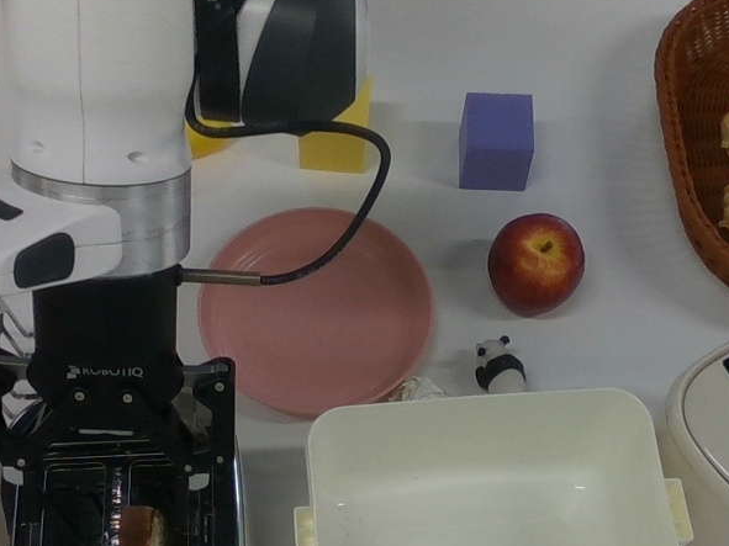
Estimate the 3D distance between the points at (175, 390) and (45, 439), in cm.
7.7
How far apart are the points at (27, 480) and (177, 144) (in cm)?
21.8
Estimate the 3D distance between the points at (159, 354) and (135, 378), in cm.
2.8
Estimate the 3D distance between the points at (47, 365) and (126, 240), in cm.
10.1
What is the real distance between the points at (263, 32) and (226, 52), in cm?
2.2
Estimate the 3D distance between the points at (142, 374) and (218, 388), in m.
0.04
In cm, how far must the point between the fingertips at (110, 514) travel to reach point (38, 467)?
5.0
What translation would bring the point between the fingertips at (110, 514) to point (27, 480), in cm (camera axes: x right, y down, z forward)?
-4.0, -2.3, -2.9
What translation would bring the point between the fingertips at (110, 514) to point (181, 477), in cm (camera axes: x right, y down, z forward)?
4.6, -2.4, -2.1
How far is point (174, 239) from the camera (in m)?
0.55
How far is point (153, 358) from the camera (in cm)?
57.8
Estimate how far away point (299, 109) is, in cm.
58.8
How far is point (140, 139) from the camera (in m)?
0.51
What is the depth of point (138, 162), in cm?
51.6
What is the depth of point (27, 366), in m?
0.60
